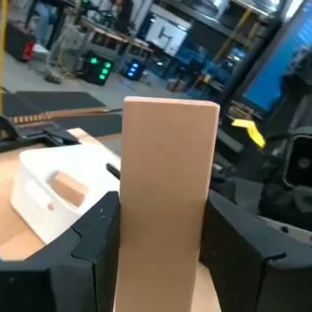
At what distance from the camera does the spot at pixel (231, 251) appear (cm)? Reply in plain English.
The spot at pixel (231, 251) lies at roughly 7.6 cm from the camera.
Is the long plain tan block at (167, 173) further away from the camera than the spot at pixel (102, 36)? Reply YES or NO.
NO
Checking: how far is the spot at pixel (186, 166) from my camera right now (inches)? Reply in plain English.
The spot at pixel (186, 166) sits 3.6 in from the camera.
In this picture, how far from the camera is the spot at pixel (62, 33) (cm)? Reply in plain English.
Relative to the camera, the spot at pixel (62, 33) sits at a depth of 381.7 cm.
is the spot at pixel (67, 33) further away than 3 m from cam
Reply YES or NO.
YES
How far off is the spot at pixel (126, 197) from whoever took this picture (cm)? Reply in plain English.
Along the camera's viewing axis, the spot at pixel (126, 197) is 9.5 cm out.
